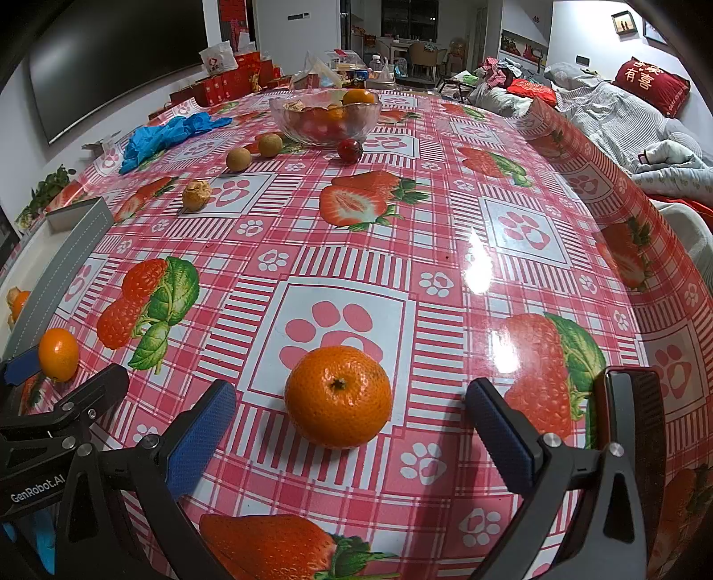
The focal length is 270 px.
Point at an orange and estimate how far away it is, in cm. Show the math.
Position in the image: (338, 391)
Opposite edges: (284, 401), (391, 392)
Apparent span = √((391 − 284)² + (401 − 392)²) = 107 px
Real span ≈ 3.6 cm
Depth = focal length × real span / apparent span = 270 × 3.6 / 107 = 9.1 cm
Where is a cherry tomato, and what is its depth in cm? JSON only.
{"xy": [350, 150], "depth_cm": 22.3}
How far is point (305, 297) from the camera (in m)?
0.14
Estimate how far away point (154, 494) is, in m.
0.04
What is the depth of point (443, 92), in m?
1.63
